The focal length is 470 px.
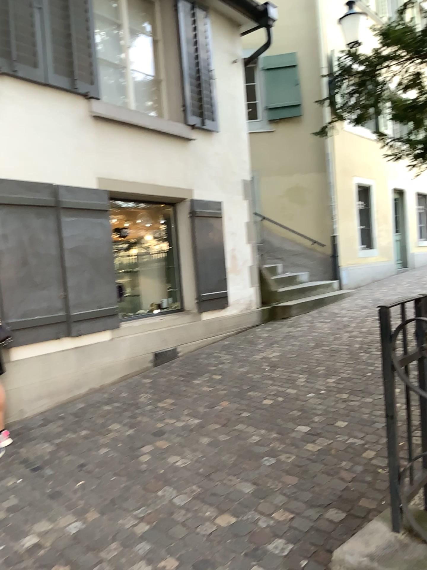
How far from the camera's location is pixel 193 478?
286cm

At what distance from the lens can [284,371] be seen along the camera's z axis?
468 centimetres

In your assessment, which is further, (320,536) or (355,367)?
(355,367)

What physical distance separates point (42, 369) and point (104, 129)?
98.5 inches

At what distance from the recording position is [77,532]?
7.97 feet

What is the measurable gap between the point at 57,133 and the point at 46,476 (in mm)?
3077

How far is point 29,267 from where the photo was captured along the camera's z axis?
420 centimetres

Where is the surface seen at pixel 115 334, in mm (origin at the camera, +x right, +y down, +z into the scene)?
(-1034, 530, 4965)

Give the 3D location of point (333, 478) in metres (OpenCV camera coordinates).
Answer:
(0.68, 1.11, 2.70)

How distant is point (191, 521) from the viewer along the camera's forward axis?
2.44 m

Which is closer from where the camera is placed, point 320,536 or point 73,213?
point 320,536

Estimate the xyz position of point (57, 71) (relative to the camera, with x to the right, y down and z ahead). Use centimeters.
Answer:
(-149, -201, 450)

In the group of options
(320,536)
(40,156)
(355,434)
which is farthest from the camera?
(40,156)

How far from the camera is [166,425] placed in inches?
145

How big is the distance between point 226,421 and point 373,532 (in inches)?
80.5

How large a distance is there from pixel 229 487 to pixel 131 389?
207cm

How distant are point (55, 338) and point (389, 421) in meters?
3.46

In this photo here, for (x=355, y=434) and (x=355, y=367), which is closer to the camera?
(x=355, y=434)

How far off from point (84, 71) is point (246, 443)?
385 centimetres

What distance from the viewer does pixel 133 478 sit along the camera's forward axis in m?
2.91

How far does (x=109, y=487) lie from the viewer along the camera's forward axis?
2834mm

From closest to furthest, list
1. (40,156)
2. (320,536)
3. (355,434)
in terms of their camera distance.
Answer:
(320,536)
(355,434)
(40,156)

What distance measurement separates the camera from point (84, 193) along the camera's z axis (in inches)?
184
